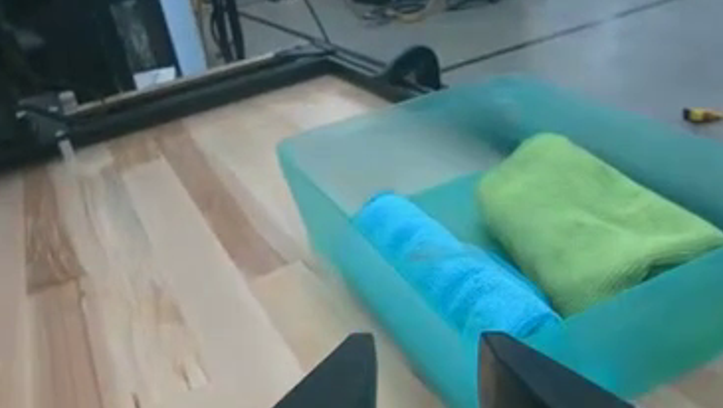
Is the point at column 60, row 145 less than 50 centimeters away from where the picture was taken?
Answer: no
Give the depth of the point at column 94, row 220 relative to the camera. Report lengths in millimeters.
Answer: around 529 millimeters
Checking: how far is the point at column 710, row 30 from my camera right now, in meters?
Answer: around 3.590 meters
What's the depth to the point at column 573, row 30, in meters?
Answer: around 3.939 meters
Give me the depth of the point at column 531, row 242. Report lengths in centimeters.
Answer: around 34.3 centimeters
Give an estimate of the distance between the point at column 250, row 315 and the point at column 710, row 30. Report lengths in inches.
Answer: around 154.4 inches
